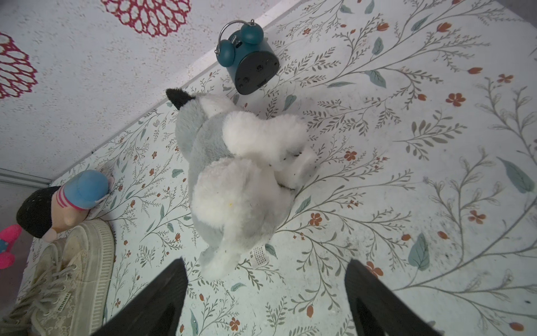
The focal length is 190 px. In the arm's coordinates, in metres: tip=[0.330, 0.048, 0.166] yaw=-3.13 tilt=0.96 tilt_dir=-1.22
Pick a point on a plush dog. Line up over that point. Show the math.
Plush dog: pixel (241, 180)
Spot straight below the gripper: (323, 262)
Gap right in the image ~ -0.038 m
Gap up in the image ~ 0.061 m
Image right, in the arm's axes = (cos(yaw), sin(yaw)) = (cos(-3.13), sin(-3.13)) = (-1.000, -0.012)
Image up, in the arm's axes = (-sin(yaw), cos(yaw)) = (0.012, -1.000)
Move = gap right * image right + gap up * image up = -0.038 * (-1.000, -0.012) + 0.061 * (0.012, -1.000) = (0.039, -0.061) m
Target = tip + move = (0.330, 0.048) + (0.039, -0.061) = (0.369, -0.013) m
Distance to move = sqrt(0.039**2 + (-0.061)**2) = 0.072 m
Lined up already (within 0.02 m)? 0.072 >= 0.02, so no
